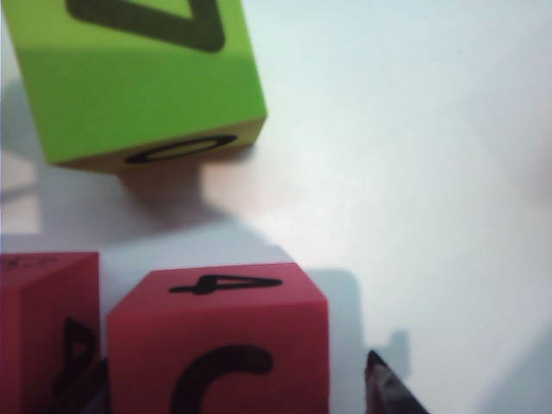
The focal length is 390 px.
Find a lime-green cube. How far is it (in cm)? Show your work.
Pixel: (136, 82)
Endpoints: (26, 86), (260, 86)
Size in pixels = 260 - 26 = 234 px
Actual size ≈ 4.9 cm
Distance = focal length × actual size / size in pixels = 390 × 4.9 / 234 = 8.2 cm
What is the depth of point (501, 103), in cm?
14.8
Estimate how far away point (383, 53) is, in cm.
14.2
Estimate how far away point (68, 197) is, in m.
0.133
